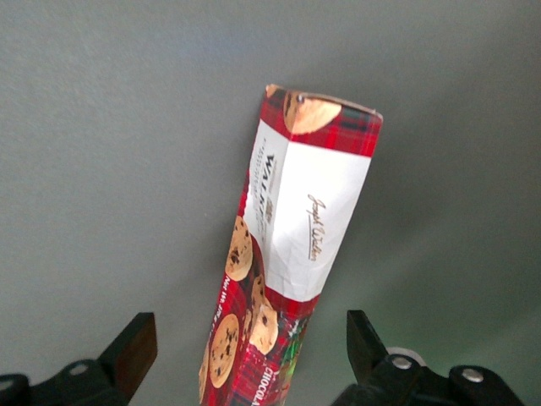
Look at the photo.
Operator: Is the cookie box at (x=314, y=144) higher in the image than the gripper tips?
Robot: Yes.
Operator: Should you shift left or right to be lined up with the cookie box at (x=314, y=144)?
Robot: I'm going with right.
